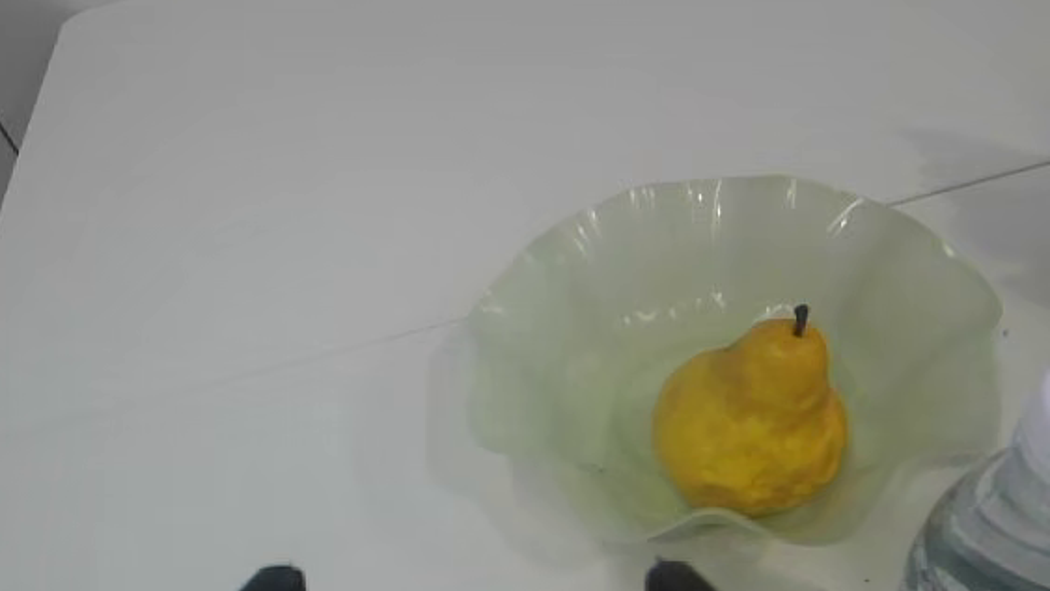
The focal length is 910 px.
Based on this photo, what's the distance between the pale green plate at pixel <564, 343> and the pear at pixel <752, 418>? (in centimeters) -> 12.7cm.
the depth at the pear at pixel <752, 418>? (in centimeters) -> 34.3cm.
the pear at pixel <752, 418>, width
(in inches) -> 2.8in.
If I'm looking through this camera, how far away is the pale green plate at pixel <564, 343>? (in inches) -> 17.8in.
